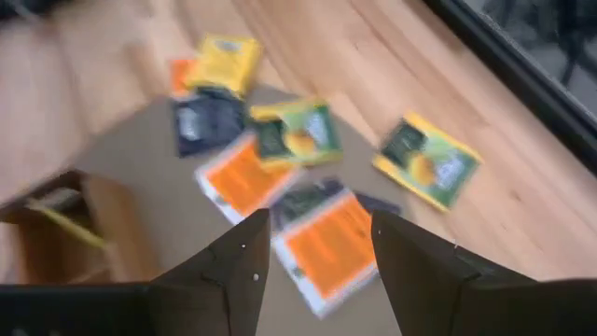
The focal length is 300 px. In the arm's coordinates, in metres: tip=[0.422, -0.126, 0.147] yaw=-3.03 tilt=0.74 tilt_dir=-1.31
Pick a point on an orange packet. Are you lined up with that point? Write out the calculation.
Orange packet: pixel (326, 245)
Where the gripper would land if it went straight down: (332, 255)
Error right in the image ≈ -0.005 m
Error up in the image ≈ 0.009 m
Image right, in the arm's axes = (cos(yaw), sin(yaw)) = (cos(-3.03), sin(-3.03)) = (-0.994, -0.111)
Image up, in the arm's axes = (-sin(yaw), cos(yaw)) = (0.111, -0.994)
Move = error right × image right + error up × image up = -0.005 × (-0.994, -0.111) + 0.009 × (0.111, -0.994) = (0.006, -0.008) m
Goal = tip + move = (0.422, -0.126) + (0.006, -0.008) = (0.428, -0.134) m
Length of the move = √(0.006² + (-0.008)²) = 0.010 m
Lined up (within 0.02 m)? 0.010 < 0.02, so yes
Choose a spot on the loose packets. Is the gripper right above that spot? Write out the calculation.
Loose packets: pixel (321, 271)
Where the gripper would land if it went straight down: (332, 255)
Error right in the image ≈ -0.008 m
Error up in the image ≈ -0.011 m
Image right, in the arm's axes = (cos(yaw), sin(yaw)) = (cos(-3.03), sin(-3.03)) = (-0.994, -0.111)
Image up, in the arm's axes = (-sin(yaw), cos(yaw)) = (0.111, -0.994)
Move = error right × image right + error up × image up = -0.008 × (-0.994, -0.111) + (-0.011) × (0.111, -0.994) = (0.007, 0.012) m
Goal = tip + move = (0.422, -0.126) + (0.007, 0.012) = (0.429, -0.114) m
Length of the move = √(0.007² + 0.012²) = 0.014 m
Lined up (within 0.02 m)? 0.014 < 0.02, so yes
